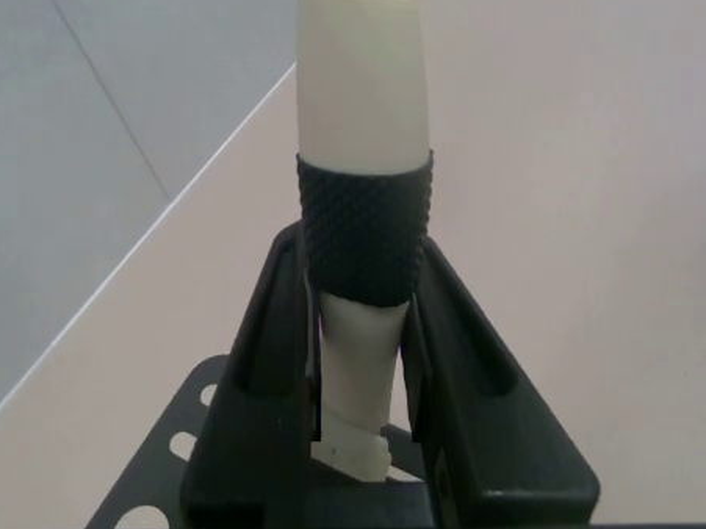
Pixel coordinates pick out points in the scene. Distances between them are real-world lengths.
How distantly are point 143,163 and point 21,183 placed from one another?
0.130 metres

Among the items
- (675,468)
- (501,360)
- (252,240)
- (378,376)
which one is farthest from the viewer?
(252,240)

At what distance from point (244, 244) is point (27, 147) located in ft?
0.660

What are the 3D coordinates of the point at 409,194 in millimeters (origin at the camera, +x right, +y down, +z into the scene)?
(8, -10, 75)

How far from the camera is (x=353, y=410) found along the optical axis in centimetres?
11.2

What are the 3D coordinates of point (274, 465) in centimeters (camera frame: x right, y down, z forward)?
(-1.0, 2.5, 6.2)

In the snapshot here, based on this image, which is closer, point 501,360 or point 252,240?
point 501,360

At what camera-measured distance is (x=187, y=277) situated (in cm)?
47.2

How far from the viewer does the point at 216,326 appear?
42.6cm

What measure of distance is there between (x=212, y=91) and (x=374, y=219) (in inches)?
21.79

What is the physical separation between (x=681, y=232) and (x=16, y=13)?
54.2 centimetres

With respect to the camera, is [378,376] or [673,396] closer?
[378,376]

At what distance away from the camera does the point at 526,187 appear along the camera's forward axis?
481 millimetres

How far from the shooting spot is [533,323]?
38.0cm

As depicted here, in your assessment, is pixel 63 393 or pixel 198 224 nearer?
pixel 63 393

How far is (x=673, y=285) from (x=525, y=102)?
10.94 inches

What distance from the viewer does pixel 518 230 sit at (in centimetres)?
44.4

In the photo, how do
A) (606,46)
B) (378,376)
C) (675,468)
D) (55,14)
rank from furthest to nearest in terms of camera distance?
(606,46) > (55,14) > (675,468) > (378,376)

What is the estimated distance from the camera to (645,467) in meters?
0.303

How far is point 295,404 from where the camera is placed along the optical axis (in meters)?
0.071

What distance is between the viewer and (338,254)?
7.9cm

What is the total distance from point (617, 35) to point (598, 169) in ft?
0.886

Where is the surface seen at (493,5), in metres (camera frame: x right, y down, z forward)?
(0.204, -0.379, 0.753)
